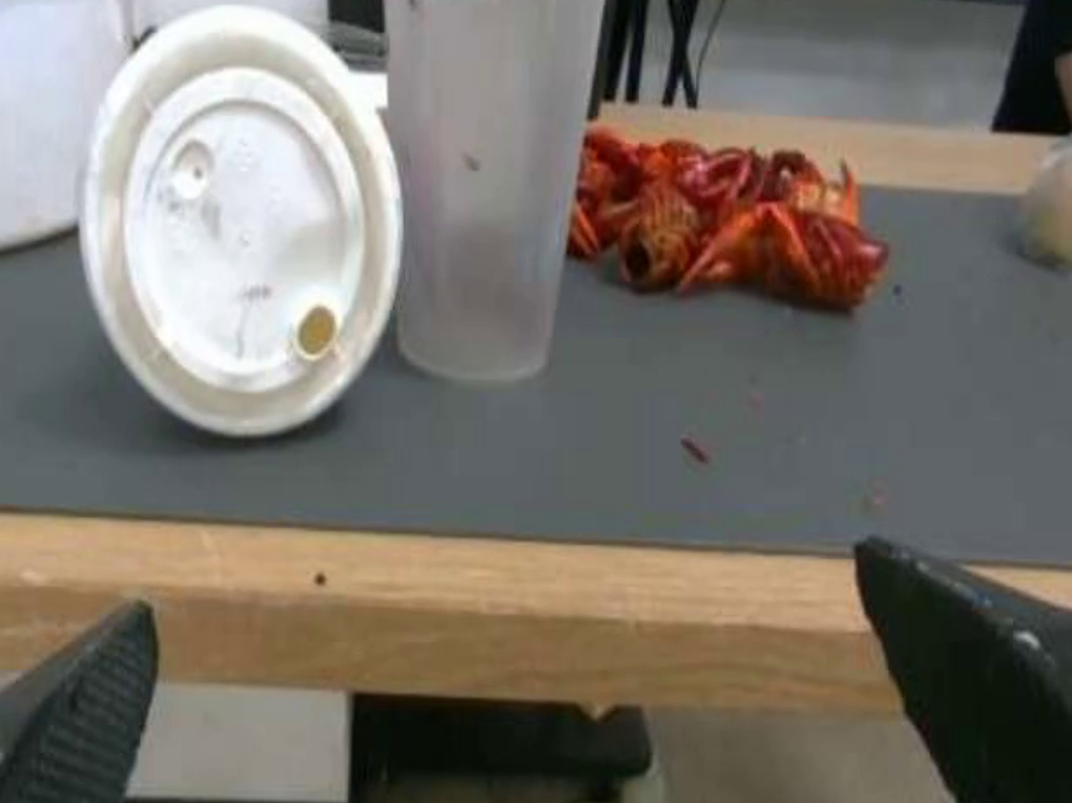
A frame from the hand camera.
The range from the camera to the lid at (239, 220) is 23cm.
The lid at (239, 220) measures 9cm across.
